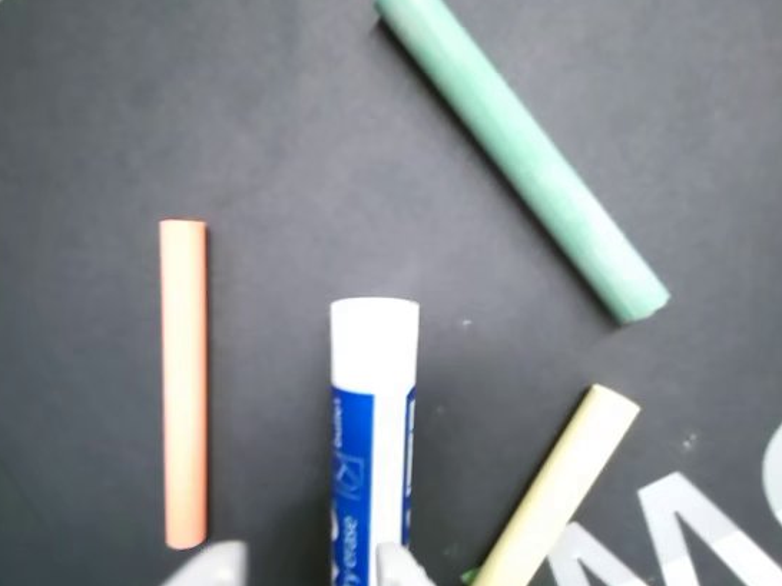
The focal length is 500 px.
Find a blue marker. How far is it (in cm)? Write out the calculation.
Location: (373, 440)
Edges: (332, 483), (410, 483)
Apparent span = 410 − 332 = 78 px
Actual span ≈ 1.6 cm
Distance from the camera = focal length × actual span ÷ apparent span = 500 × 1.6 ÷ 78 = 10.3 cm
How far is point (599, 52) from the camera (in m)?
0.09
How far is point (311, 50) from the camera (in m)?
0.10
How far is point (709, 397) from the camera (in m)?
0.10
